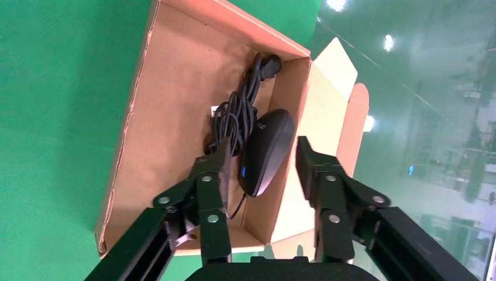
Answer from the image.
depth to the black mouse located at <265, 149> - 27.9cm.
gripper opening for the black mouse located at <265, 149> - 4.5cm.
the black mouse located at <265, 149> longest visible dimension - 10.5cm.
